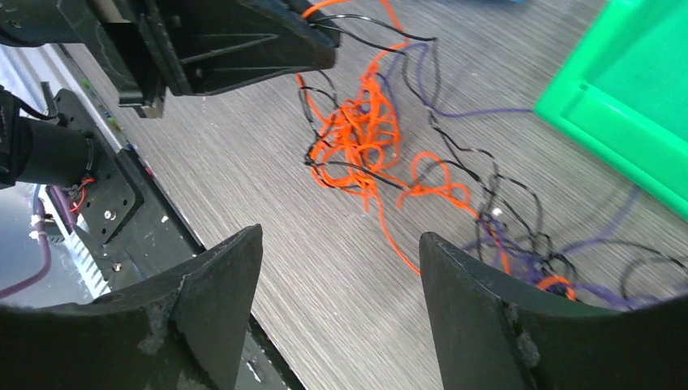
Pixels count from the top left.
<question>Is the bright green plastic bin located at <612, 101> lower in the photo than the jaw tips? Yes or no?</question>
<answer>No.</answer>
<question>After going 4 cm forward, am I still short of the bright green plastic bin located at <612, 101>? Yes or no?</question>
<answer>Yes</answer>
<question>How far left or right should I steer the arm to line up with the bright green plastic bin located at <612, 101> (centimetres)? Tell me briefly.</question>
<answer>Close to 13.5 cm to the right.</answer>
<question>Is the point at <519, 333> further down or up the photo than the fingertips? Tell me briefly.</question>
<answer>The point at <519, 333> is further down in the photo.</answer>
